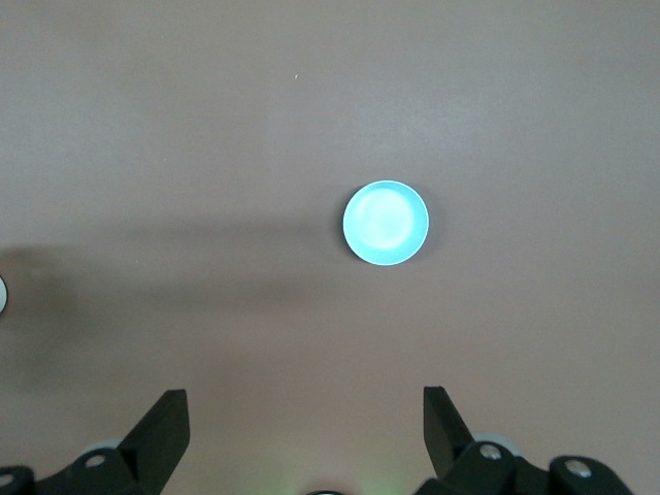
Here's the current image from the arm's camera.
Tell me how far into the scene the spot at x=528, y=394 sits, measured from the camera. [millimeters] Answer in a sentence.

The z-distance from the camera to the spot at x=528, y=394 is 653 millimetres.

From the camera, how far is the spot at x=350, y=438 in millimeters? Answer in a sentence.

The distance between the camera and the spot at x=350, y=438 comes out to 678 millimetres.

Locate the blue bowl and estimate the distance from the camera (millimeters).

x=386, y=223, 597 millimetres

